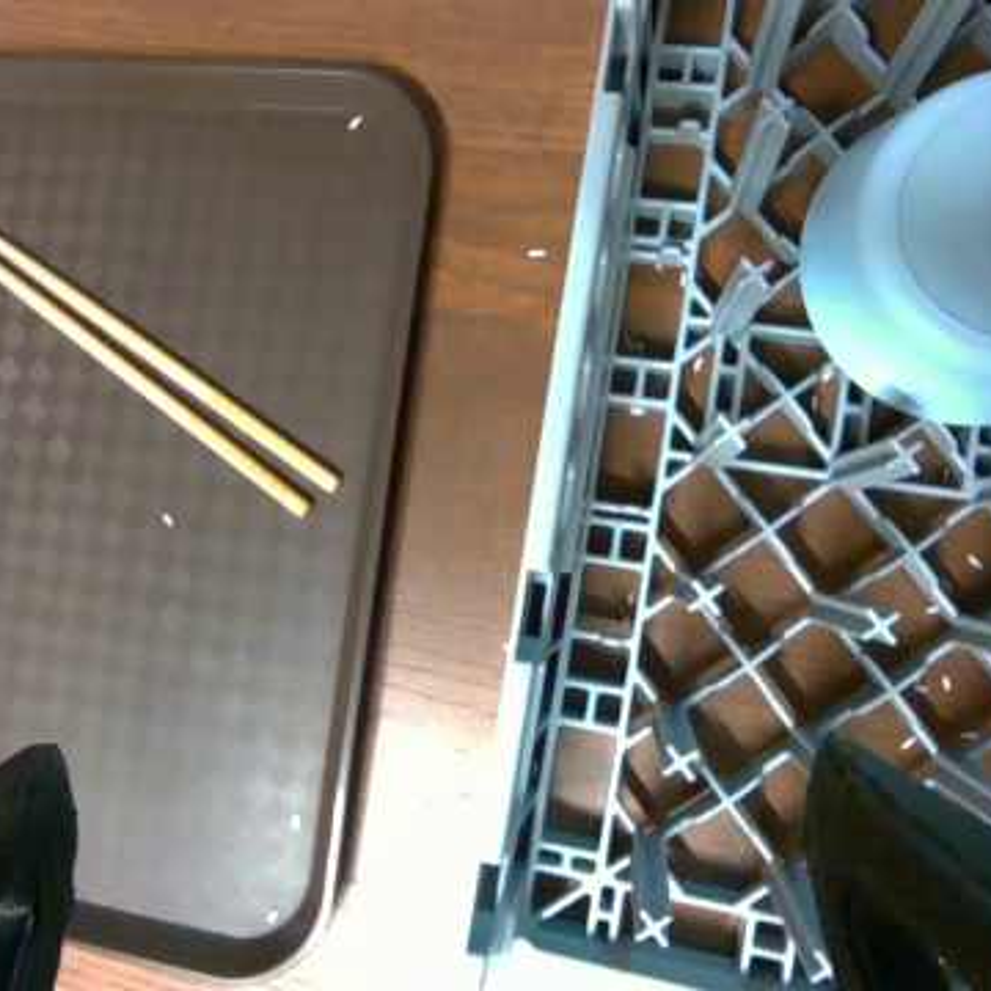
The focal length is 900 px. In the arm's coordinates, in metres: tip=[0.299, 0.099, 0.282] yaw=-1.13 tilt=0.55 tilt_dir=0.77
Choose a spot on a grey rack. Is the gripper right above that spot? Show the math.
Grey rack: pixel (989, 601)
Where the gripper would land: (578, 636)
Error right in the image ~ 0.157 m
Error up in the image ~ 0.017 m
Image right, in the arm's axes = (cos(yaw), sin(yaw)) = (cos(-1.13), sin(-1.13)) = (0.427, -0.904)
Image up, in the arm's axes = (-sin(yaw), cos(yaw)) = (0.904, 0.427)
Move = error right * image right + error up * image up = 0.157 * (0.427, -0.904) + 0.017 * (0.904, 0.427) = (0.082, -0.135) m
Target = tip + move = (0.299, 0.099) + (0.082, -0.135) = (0.381, -0.036) m
Distance to move = sqrt(0.082**2 + (-0.135)**2) = 0.158 m
Lined up (within 0.02 m)? 0.158 >= 0.02, so no
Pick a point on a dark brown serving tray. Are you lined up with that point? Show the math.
Dark brown serving tray: pixel (103, 606)
Where the gripper would land: (578, 636)
Error right in the image ~ -0.222 m
Error up in the image ~ 0.007 m
Image right, in the arm's axes = (cos(yaw), sin(yaw)) = (cos(-1.13), sin(-1.13)) = (0.427, -0.904)
Image up, in the arm's axes = (-sin(yaw), cos(yaw)) = (0.904, 0.427)
Move = error right * image right + error up * image up = -0.222 * (0.427, -0.904) + 0.007 * (0.904, 0.427) = (-0.088, 0.204) m
Target = tip + move = (0.299, 0.099) + (-0.088, 0.204) = (0.211, 0.303) m
Distance to move = sqrt((-0.088)**2 + 0.204**2) = 0.222 m
Lined up (within 0.02 m)? 0.222 >= 0.02, so no
